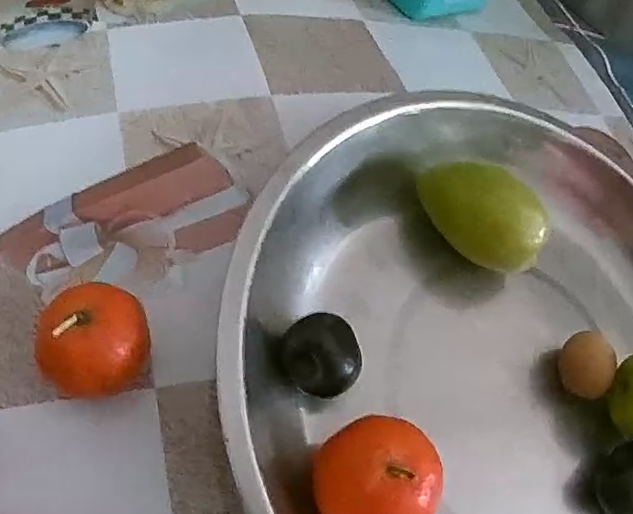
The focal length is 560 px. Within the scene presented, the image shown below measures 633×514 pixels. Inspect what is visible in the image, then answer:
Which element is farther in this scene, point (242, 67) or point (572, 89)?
point (572, 89)

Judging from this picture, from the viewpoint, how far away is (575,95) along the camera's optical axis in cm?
30.1

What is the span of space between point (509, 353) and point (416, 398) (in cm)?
4.6

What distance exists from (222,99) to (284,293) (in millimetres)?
101

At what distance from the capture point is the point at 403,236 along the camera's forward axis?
22.0cm

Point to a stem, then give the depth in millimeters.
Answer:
(74, 320), 146 millimeters

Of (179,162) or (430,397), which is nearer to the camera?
(430,397)

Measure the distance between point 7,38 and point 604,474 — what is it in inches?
12.87

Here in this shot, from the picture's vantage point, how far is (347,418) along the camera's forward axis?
18.1cm

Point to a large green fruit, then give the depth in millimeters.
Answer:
(483,215), 199 millimeters

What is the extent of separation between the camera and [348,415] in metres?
0.182

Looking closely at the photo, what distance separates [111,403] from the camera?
168 millimetres

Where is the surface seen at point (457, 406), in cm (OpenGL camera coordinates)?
(5.2, -5.0, -19.4)

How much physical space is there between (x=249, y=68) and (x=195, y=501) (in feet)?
0.619

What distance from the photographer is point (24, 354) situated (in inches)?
6.67

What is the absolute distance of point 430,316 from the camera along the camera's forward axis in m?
0.208

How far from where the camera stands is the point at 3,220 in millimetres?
191

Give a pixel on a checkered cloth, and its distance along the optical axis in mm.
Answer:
(58,460), 155 mm

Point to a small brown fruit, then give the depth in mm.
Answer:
(586, 365), 192 mm

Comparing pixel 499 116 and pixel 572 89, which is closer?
pixel 499 116

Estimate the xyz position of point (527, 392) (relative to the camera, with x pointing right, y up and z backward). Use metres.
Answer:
(0.084, -0.046, -0.203)
